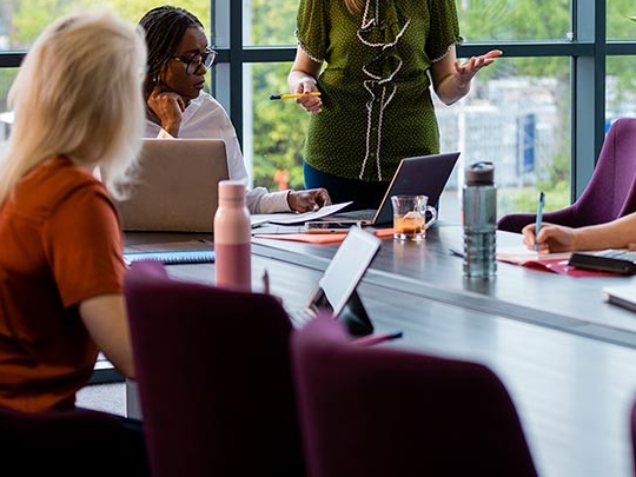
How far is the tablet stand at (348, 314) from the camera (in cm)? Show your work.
Opposite edges: (312, 292), (374, 329)
Actual span across the line of sight ≈ 13.7 cm
Apparent span = √((374 - 312)² + (329 - 292)²) = 72 px
Focal length ≈ 1300 px
Distance = focal length × actual span / apparent span = 1300 × 13.7 / 72 = 247.4 cm
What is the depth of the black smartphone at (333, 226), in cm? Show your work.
Opposite edges: (306, 227), (366, 226)
Actual span across the line of sight ≈ 17.0 cm
Apparent span = √((366 - 306)² + (227 - 226)²) = 60 px
Distance = focal length × actual span / apparent span = 1300 × 17.0 / 60 = 368.3 cm
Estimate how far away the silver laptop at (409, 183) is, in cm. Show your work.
Opposite edges: (369, 224), (459, 153)
Actual span across the line of sight ≈ 32.0 cm
Apparent span = √((459 - 369)² + (224 - 153)²) = 115 px
Distance = focal length × actual span / apparent span = 1300 × 32.0 / 115 = 361.7 cm
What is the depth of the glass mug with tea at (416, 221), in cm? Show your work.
Opposite edges: (414, 195), (414, 241)
Actual span across the line of sight ≈ 12.4 cm
Apparent span = 241 - 195 = 46 px
Distance = focal length × actual span / apparent span = 1300 × 12.4 / 46 = 350.4 cm
